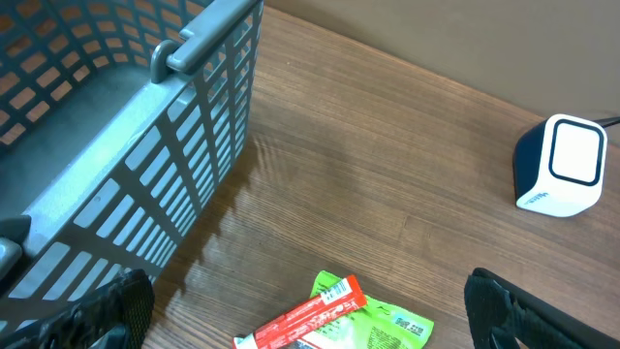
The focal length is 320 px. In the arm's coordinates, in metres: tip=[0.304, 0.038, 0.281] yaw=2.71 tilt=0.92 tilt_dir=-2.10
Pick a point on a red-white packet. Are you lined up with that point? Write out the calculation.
Red-white packet: at (341, 300)
Where the gripper would land, going straight down: (276, 318)
Gap right in the picture: about 0.067 m
Gap up in the picture: about 0.018 m
Picture right, in the arm's axes = (cos(yaw), sin(yaw)) = (cos(2.71), sin(2.71)) = (-0.908, 0.418)
Picture up, in the arm's axes = (-sin(yaw), cos(yaw)) = (-0.418, -0.908)
Move = gap right * picture right + gap up * picture up = 0.067 * (-0.908, 0.418) + 0.018 * (-0.418, -0.908) = (-0.068, 0.012) m
Target = tip + move = (0.304, 0.038) + (-0.068, 0.012) = (0.236, 0.050) m
Length of the move = sqrt((-0.068)^2 + 0.012^2) = 0.069 m
Lined up (within 0.02 m)? 0.069 >= 0.02, so no
